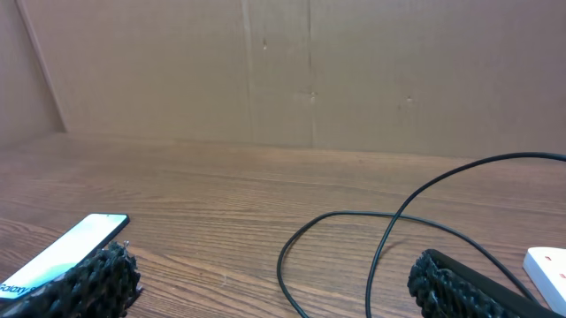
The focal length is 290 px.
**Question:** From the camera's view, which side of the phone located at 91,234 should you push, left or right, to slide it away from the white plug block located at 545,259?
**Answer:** Right

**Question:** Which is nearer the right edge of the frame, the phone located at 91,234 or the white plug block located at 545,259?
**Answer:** The white plug block

